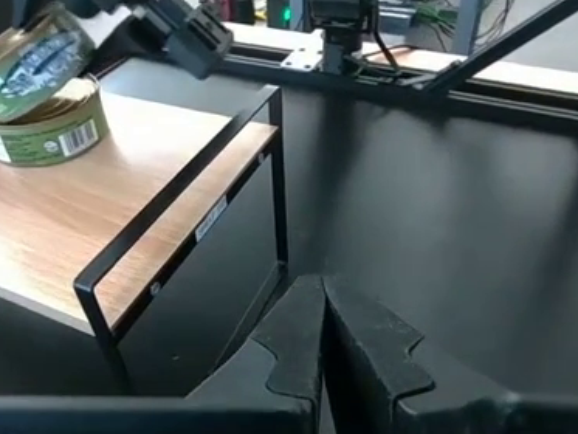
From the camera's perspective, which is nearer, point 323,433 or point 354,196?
point 323,433

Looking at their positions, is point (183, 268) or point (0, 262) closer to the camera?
point (0, 262)

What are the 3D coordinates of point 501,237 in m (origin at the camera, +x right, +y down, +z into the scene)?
(0.205, 0.020, 0.488)

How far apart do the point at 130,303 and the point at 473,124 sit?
0.527 metres

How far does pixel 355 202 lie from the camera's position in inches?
21.02

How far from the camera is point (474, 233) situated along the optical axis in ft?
1.621

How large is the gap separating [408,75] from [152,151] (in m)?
0.461

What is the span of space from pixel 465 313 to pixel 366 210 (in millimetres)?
151

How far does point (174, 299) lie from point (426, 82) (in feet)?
1.439

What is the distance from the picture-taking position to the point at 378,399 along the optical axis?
0.213 feet

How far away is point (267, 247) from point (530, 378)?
0.811 feet

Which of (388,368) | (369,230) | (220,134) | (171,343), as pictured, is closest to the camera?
(388,368)

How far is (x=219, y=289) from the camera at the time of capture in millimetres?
449

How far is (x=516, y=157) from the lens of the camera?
587 mm

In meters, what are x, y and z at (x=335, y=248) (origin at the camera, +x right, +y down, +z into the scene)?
(0.044, 0.030, 0.483)

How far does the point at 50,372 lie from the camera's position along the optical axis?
1.275 feet

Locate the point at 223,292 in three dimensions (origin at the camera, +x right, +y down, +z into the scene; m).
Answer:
(-0.058, 0.067, 0.446)

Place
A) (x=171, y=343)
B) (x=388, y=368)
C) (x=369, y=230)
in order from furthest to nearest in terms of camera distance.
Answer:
(x=369, y=230) → (x=171, y=343) → (x=388, y=368)

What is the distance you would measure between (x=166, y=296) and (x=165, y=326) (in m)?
0.033

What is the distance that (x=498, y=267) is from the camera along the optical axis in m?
0.460

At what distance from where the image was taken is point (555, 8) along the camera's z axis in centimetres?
54.2

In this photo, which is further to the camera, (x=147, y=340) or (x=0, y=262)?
(x=147, y=340)

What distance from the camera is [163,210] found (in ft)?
0.890
